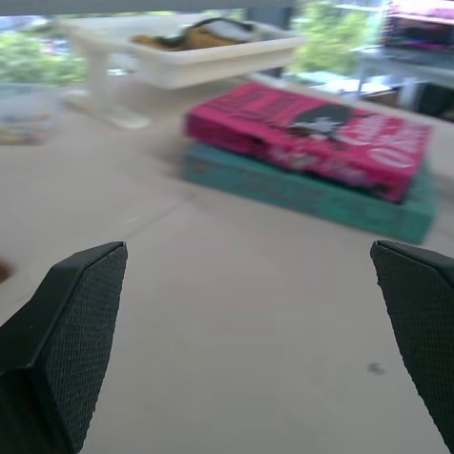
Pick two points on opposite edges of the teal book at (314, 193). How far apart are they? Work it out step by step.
Physical size ≈ 21.4 cm
Endpoints: (202, 184), (435, 204)
Size in the image = √((435 - 202)² + (204 - 184)²) = 234 px
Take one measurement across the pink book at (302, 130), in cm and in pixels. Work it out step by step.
Physical size ≈ 22.5 cm
Endpoints: (209, 102), (419, 166)
Size in the image = √((419 - 209)² + (166 - 102)²) = 220 px
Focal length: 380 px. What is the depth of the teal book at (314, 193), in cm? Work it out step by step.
Depth = focal length × physical size / size in the image = 380 × 21.4 / 234 = 34.8 cm
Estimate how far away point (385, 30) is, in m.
1.17
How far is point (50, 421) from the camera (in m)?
0.06
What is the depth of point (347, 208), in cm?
33.7
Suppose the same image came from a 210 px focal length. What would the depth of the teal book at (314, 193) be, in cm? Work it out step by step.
Depth = focal length × physical size / size in the image = 210 × 21.4 / 234 = 19.2 cm
